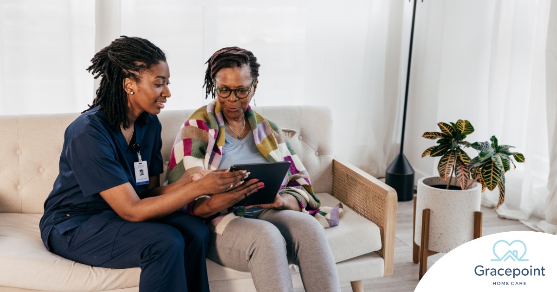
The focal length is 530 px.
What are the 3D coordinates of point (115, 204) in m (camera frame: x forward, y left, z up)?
(1.61, 0.50, -0.18)

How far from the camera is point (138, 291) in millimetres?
1665

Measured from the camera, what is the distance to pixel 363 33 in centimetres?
358

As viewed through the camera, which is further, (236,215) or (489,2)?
(489,2)

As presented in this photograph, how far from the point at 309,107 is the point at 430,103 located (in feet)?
4.99

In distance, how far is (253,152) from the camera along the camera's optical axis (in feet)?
6.70

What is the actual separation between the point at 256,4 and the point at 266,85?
516 mm

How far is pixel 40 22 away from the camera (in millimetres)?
2959

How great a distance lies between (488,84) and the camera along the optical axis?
3.27 m

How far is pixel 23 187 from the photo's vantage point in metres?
2.04

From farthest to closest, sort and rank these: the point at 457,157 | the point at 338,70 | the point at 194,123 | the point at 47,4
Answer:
the point at 338,70, the point at 47,4, the point at 457,157, the point at 194,123

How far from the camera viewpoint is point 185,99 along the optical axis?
3.31m

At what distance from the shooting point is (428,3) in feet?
11.6

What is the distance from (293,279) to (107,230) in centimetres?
65

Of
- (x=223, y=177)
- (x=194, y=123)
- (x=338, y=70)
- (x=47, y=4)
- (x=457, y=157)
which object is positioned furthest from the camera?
(x=338, y=70)

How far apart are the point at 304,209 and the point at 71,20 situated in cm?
191

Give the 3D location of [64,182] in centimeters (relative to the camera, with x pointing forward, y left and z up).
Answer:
(171, 69, -12)

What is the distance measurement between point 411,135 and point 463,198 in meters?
1.60

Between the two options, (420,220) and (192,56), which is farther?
(192,56)

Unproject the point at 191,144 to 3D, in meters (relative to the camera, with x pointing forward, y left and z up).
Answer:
(1.92, 0.32, 0.01)

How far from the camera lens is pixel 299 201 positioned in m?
1.95

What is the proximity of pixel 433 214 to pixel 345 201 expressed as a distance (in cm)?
41

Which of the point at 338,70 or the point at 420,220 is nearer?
the point at 420,220
